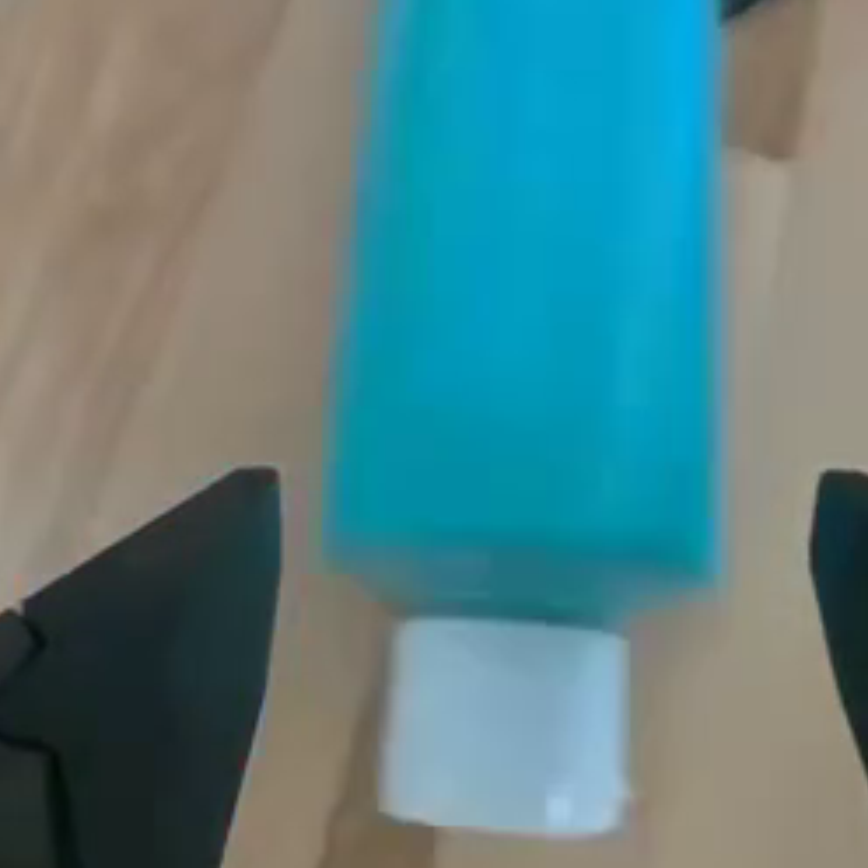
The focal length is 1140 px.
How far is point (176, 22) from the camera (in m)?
0.188
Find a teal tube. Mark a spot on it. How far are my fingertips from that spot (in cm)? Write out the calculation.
Where the fingertips would meet: at (546, 515), depth ≈ 11.0 cm
Teal tube: at (533, 169), depth ≈ 13.5 cm
Forward = object depth - fingertip depth = 13.5 - 11.0 = 2.5 cm
Right of the fingertips ≈ 0.1 cm
Down from the fingertips ≈ -3.7 cm
Total distance = √(forward² + right² + down²) = √(2.5² + 0.1² + (-3.7)²) = 4.5 cm
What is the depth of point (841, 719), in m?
0.162
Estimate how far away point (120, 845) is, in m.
0.068
